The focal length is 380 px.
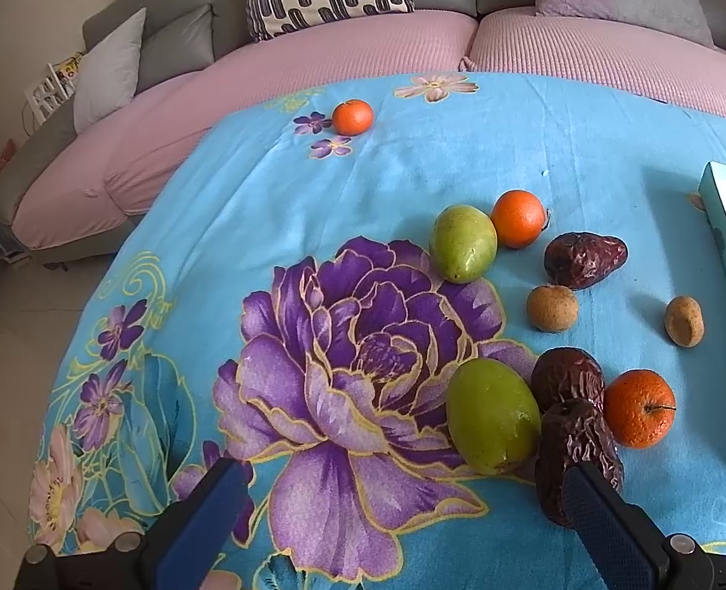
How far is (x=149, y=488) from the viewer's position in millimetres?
179

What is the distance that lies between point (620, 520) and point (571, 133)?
32.0 centimetres

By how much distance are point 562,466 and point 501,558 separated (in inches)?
2.03

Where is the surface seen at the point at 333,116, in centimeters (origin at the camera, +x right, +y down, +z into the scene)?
(-3.1, -17.4, 33.9)

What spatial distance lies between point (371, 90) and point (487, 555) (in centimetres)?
44.0

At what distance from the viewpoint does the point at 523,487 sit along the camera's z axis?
13.9 centimetres

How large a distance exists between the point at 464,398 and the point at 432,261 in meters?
0.099

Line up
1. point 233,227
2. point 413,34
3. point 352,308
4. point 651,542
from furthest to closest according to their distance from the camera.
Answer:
1. point 413,34
2. point 233,227
3. point 352,308
4. point 651,542

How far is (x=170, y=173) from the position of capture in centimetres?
65.8

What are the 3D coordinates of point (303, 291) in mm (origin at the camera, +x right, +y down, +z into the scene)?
(-37, -2, 233)

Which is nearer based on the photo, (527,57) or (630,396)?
(630,396)

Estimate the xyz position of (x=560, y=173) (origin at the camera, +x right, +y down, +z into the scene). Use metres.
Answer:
(0.147, -0.098, 0.252)

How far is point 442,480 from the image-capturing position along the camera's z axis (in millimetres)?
150

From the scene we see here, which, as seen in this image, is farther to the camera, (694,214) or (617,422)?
(694,214)

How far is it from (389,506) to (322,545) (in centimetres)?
3.7

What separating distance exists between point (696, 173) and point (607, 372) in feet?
0.775

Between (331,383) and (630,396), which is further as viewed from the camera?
(331,383)

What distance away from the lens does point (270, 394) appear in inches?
7.75

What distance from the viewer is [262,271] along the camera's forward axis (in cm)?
25.3

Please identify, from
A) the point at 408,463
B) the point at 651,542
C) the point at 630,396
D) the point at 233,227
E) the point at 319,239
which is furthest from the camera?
the point at 233,227

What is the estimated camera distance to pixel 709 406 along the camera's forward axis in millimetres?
127

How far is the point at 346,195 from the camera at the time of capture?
284 millimetres

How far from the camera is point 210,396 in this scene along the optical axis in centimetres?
20.6
